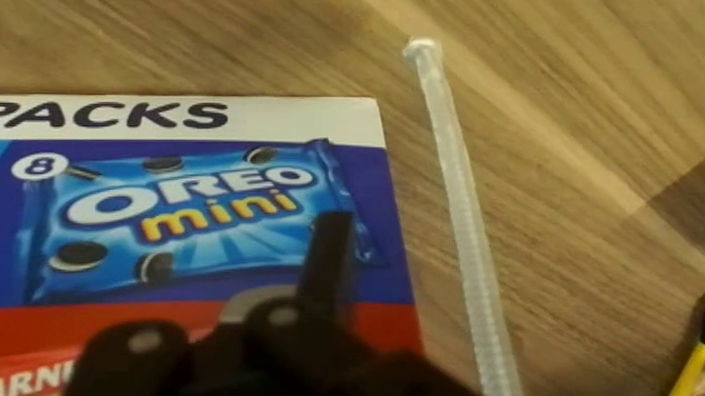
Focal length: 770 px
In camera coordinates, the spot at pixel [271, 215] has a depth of 9.0 inches.
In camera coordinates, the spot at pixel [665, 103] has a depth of 11.8 inches.
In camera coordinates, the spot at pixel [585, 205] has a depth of 12.9 inches.
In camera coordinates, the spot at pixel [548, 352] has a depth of 14.9 inches.
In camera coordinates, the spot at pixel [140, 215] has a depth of 8.9 inches.
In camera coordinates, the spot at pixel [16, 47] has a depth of 11.0 inches.
